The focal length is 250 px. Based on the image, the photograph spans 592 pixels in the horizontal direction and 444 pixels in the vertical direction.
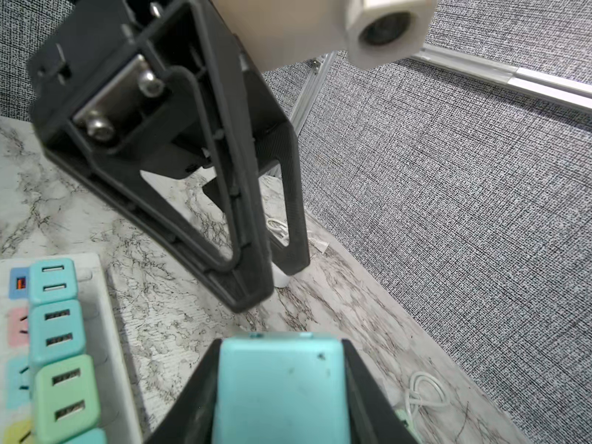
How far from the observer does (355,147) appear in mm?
733

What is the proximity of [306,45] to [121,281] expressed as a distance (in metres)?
0.310

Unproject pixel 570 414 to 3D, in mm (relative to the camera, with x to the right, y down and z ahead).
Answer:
(455, 298, 448)

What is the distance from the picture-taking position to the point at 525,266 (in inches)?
19.33

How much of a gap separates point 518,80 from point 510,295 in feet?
1.244

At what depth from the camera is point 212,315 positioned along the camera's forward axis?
1.035ft

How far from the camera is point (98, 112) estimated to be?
0.073 metres

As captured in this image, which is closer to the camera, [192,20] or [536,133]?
[192,20]

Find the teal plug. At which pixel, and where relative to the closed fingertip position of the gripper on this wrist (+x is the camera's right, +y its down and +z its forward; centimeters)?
[278, 392], offset (0.0, 0.0, -2.1)

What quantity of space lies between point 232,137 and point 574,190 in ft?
2.051

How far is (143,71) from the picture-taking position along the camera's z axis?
0.068 metres

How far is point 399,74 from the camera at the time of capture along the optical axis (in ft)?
2.116

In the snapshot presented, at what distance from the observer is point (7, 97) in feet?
1.433

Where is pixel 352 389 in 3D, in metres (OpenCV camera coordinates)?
(0.017, 0.047, 0.077)

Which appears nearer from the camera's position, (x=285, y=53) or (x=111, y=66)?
(x=111, y=66)

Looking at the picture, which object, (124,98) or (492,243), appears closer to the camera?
(124,98)

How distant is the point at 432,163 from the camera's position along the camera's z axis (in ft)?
1.968

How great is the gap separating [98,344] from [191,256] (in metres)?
0.195
